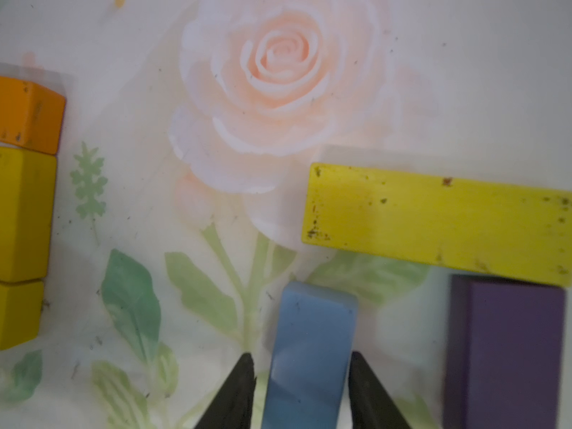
1. Which one is closer up, the spot at pixel (198, 249) or the light blue block at (312, 326)?
the light blue block at (312, 326)
2. Which one is closer up, the spot at pixel (231, 257) or the long yellow block at (443, 218)?
the long yellow block at (443, 218)
3. Which one is closer up, the spot at pixel (255, 315) or the spot at pixel (404, 241)?
the spot at pixel (404, 241)
